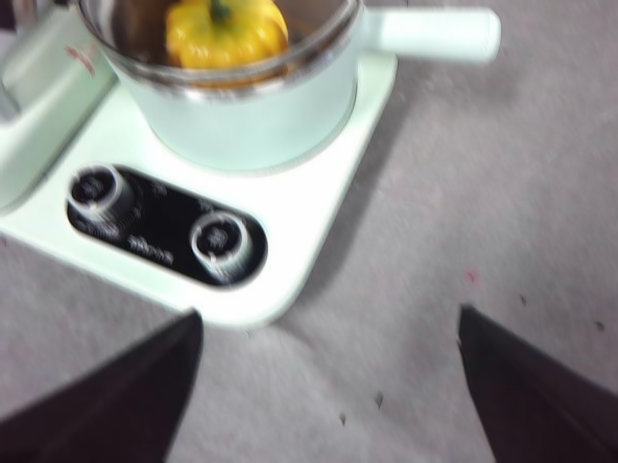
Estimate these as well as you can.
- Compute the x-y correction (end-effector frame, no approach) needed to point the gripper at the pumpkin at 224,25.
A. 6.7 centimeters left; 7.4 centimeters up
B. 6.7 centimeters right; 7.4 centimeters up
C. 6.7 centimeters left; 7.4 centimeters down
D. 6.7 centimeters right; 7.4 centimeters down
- A
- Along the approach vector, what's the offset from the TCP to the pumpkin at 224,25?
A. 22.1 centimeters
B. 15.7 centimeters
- A
